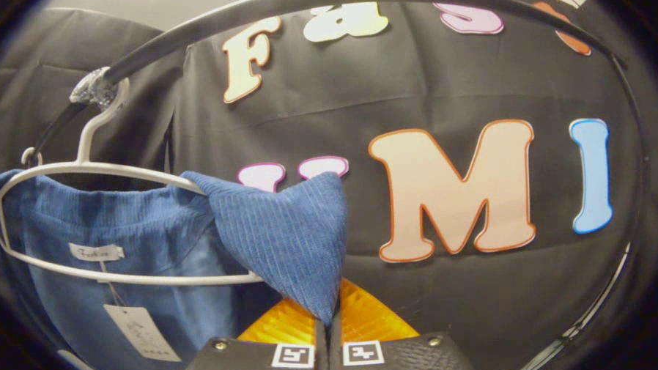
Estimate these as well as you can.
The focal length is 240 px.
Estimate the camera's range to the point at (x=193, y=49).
77 centimetres.

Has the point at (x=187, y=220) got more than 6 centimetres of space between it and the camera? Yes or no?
Yes.

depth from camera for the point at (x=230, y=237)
12 centimetres.

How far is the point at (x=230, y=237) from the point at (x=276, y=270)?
3 centimetres.

